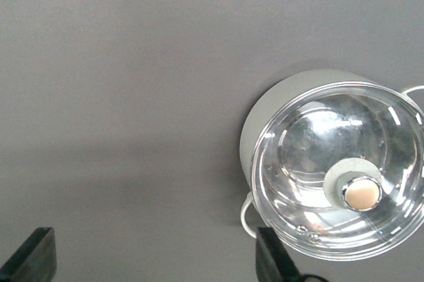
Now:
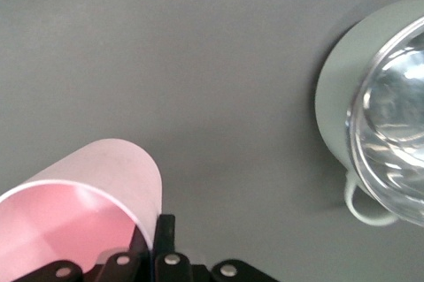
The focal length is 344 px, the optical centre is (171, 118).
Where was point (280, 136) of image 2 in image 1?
[208, 150]
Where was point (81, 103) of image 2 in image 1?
[49, 75]
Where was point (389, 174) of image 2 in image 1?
[276, 200]
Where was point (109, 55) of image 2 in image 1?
[85, 41]
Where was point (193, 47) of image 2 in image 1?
[157, 56]
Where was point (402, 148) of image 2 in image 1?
[296, 184]
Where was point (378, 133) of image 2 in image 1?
[283, 168]
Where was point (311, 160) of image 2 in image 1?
[228, 177]
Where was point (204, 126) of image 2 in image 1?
[148, 125]
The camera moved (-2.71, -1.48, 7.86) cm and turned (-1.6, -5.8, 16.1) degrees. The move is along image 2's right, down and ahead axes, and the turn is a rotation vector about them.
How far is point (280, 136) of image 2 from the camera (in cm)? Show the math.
Match in image 1: (208, 150)
Lens distortion: small
With the camera's turn undone = (208, 150) rotated by (1.6, 5.8, -16.1) degrees = (249, 124)
Shift in x = 249 − 280 = -31 px
Pixels from centre = 249 − 171 = 78 px
Depth = (focal length × move right − pixels from centre × move ahead) / shift = (344 × (-2.71) − 78 × 7.86) / (-31) = (-932.24 − 613.08) / (-31) = -1545.32 / (-31) = 49.8 cm
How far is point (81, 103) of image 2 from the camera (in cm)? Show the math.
Match in image 1: (49, 75)
Lens distortion: small
With the camera's turn undone = (49, 75) rotated by (1.6, 5.8, -16.1) degrees = (78, 97)
Shift in y = 97 − 103 = -6 px, too small to triangulate
Depth ≈ 51.7 cm
